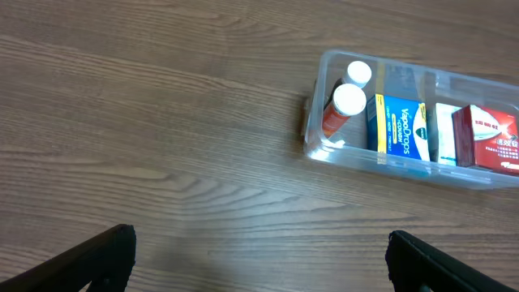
measured fingertip distance to the red box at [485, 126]	403 millimeters
